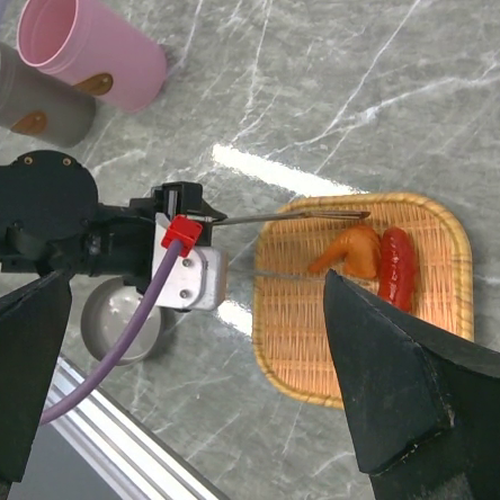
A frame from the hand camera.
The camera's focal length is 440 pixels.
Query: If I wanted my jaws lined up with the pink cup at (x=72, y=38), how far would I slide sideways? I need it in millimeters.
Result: 146 millimeters to the left
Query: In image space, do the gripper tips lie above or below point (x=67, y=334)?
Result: Above
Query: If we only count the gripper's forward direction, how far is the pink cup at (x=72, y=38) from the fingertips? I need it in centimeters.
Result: About 37.7 centimeters
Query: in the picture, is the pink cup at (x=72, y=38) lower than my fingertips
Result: No
